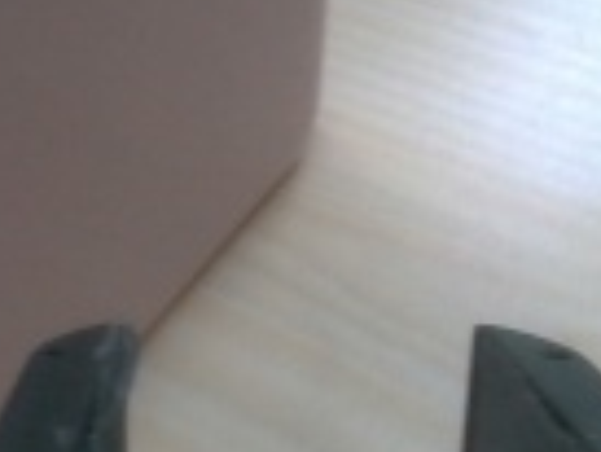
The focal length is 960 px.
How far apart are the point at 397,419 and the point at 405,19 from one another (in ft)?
0.441

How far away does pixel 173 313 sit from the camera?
0.688 ft

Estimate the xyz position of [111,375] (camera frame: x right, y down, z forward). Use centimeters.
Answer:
(-1.9, 1.5, 9.2)

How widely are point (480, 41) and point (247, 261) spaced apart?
10.5 centimetres

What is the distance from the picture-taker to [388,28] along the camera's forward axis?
284 mm

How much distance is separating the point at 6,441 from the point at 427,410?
0.436 feet

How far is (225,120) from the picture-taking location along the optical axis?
0.641ft

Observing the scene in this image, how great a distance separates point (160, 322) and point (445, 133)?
0.306 ft

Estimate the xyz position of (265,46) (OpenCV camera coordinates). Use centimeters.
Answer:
(-0.8, -3.6, 19.9)

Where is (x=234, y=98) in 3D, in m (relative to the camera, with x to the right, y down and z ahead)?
(-0.014, -0.025, 0.196)

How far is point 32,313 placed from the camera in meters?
0.160

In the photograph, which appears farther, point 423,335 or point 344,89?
point 344,89

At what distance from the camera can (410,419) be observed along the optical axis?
0.196 m

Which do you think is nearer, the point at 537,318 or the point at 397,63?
the point at 537,318

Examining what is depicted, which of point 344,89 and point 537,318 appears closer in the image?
point 537,318

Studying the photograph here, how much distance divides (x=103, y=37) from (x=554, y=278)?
0.402ft

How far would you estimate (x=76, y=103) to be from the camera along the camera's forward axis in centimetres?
14.8

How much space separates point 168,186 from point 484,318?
7.8 centimetres

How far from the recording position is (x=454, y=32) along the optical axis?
283 millimetres

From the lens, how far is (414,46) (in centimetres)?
27.8

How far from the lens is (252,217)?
230 mm
